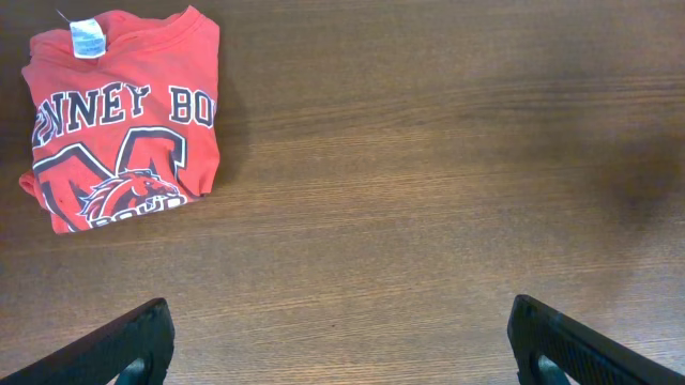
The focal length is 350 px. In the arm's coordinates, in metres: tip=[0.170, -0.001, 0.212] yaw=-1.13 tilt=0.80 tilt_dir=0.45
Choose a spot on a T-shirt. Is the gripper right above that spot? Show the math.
T-shirt: at (124, 139)
Where the gripper would land: (343, 316)
Gap right in the picture ≈ -0.188 m
Gap up in the picture ≈ 0.140 m
Picture right, in the arm's axes = (cos(yaw), sin(yaw)) = (cos(-1.13), sin(-1.13)) = (0.427, -0.904)
Picture up, in the arm's axes = (-sin(yaw), cos(yaw)) = (0.904, 0.427)
Move = gap right × picture right + gap up × picture up = -0.188 × (0.427, -0.904) + 0.140 × (0.904, 0.427) = (0.046, 0.230) m
Target = tip + move = (0.170, -0.001) + (0.046, 0.230) = (0.216, 0.229) m
Distance to move = √(0.046² + 0.230²) = 0.235 m
Lined up (within 0.02 m)? 0.235 ≥ 0.02, so no
